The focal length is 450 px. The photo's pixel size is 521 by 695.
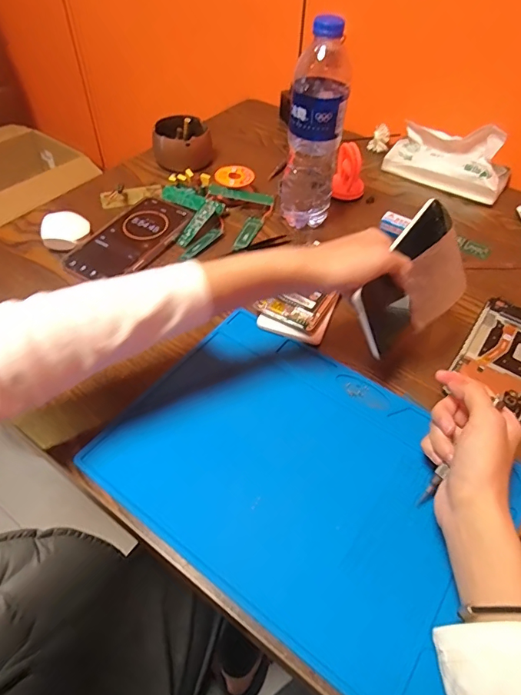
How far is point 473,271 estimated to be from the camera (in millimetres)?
564

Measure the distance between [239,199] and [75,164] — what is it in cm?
64.4

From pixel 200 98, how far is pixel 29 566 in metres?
1.57

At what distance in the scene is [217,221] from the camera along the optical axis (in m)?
0.59

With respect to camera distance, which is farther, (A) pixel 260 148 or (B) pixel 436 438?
(A) pixel 260 148

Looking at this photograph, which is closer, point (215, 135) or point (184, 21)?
point (215, 135)

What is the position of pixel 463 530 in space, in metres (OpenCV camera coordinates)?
(0.133, 0.119, 0.296)

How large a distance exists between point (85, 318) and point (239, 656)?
768mm

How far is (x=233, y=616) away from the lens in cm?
31.2

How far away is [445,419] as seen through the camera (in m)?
0.35

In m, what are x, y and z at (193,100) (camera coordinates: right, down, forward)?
(-0.238, -0.876, 1.591)

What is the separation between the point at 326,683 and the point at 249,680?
712 millimetres

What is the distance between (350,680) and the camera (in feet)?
0.97

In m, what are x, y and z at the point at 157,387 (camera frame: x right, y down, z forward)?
(-0.098, 0.038, 0.428)

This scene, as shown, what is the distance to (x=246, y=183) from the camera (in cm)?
62.7

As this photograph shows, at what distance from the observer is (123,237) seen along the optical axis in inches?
22.07

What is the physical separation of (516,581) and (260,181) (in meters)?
0.59

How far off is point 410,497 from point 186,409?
0.21 metres

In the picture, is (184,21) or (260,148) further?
(184,21)

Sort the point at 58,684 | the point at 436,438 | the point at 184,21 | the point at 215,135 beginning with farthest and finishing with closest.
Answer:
the point at 184,21 > the point at 215,135 > the point at 58,684 > the point at 436,438

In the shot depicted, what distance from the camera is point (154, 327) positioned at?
33.1 cm

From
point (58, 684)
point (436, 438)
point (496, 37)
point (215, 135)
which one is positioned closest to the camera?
point (436, 438)

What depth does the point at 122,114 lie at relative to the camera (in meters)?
1.57
